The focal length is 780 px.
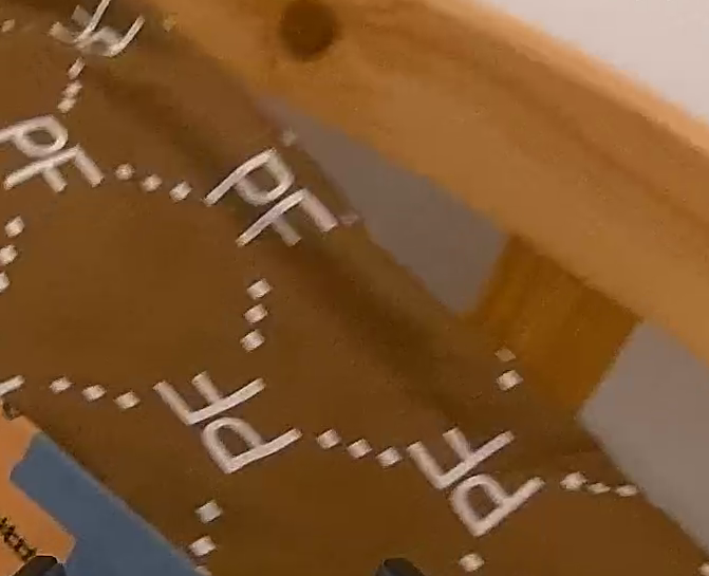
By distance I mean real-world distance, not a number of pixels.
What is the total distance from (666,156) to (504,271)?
0.059m

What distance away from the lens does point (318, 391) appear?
0.212 meters

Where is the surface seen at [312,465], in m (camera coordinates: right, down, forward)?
(-0.010, 0.045, 0.199)

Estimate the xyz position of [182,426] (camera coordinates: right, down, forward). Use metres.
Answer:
(-0.043, 0.035, 0.195)

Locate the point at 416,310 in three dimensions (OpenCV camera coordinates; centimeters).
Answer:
(1.8, 0.6, 22.6)

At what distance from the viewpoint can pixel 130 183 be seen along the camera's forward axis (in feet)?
0.744

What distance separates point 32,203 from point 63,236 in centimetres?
1.5

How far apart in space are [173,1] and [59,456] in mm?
161

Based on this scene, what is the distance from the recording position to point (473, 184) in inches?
8.92

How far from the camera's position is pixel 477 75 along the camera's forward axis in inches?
8.57

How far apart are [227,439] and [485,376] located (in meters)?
0.075

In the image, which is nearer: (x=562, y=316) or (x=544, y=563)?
(x=544, y=563)

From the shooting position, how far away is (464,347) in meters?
0.224

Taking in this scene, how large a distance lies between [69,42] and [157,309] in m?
0.112

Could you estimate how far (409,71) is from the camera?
0.227 meters

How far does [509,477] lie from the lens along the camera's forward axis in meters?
0.211

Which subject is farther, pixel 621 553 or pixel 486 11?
pixel 486 11

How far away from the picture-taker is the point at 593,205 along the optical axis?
0.211m

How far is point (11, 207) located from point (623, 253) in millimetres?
173

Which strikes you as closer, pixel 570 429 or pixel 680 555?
pixel 680 555

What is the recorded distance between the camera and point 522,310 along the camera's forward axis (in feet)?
0.749
